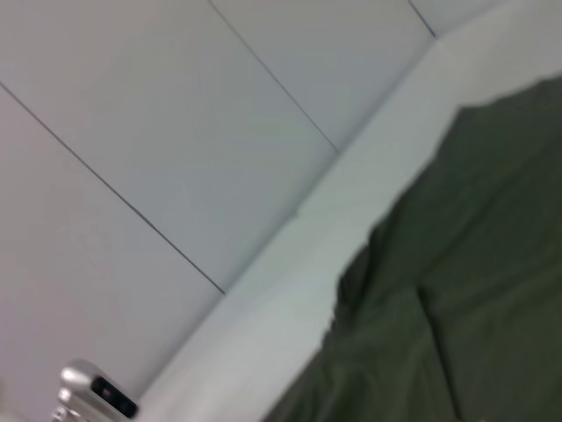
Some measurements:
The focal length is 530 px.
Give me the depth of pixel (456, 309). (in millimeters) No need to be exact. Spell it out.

Four hundred sixty-eight millimetres.

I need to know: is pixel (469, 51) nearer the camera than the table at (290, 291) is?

No.

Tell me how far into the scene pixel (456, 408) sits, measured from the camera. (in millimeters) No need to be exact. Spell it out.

Three hundred eighty-eight millimetres.

